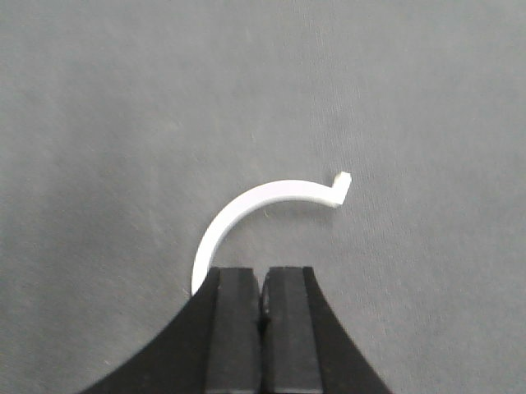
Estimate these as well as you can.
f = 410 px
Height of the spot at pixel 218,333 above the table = 23.7 cm
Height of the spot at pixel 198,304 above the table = 22.8 cm
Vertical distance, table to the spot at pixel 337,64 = 0.0 cm
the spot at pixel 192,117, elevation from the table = 0.0 cm
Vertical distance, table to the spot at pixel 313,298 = 22.9 cm
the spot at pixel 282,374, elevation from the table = 24.8 cm
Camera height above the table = 32.6 cm
